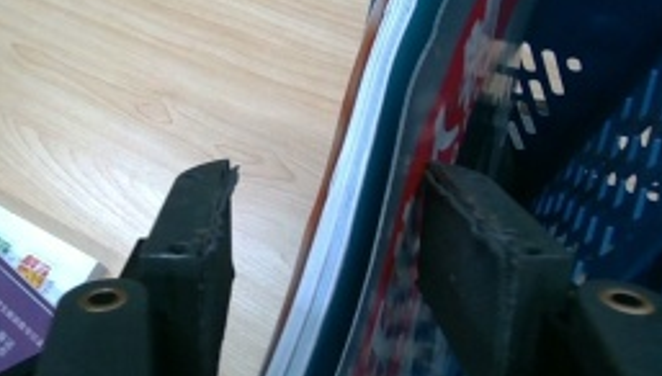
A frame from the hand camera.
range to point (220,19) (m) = 0.424
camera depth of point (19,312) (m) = 0.305
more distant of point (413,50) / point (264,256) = point (264,256)
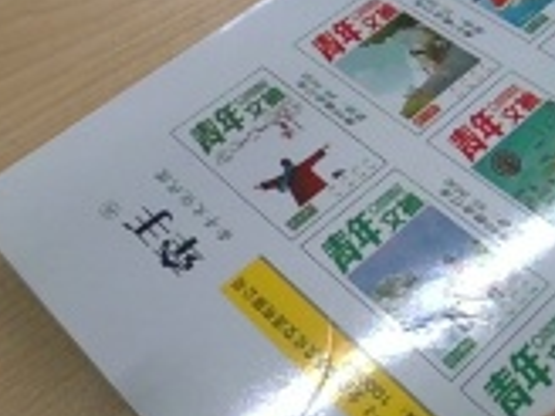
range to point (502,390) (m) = 0.115
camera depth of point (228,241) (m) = 0.132
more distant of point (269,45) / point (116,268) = point (269,45)
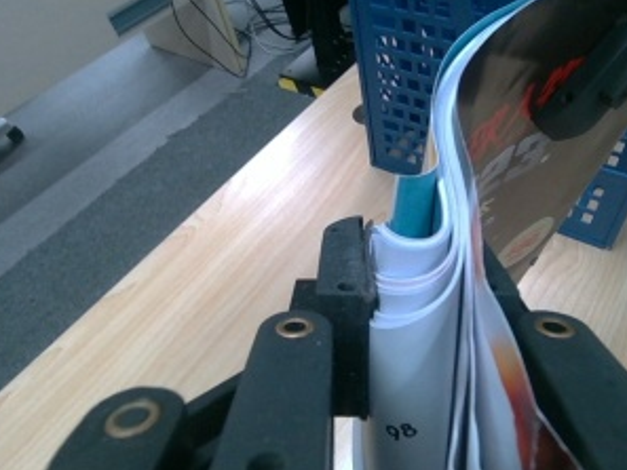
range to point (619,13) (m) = 0.127
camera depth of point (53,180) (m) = 1.606
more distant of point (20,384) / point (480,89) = point (20,384)
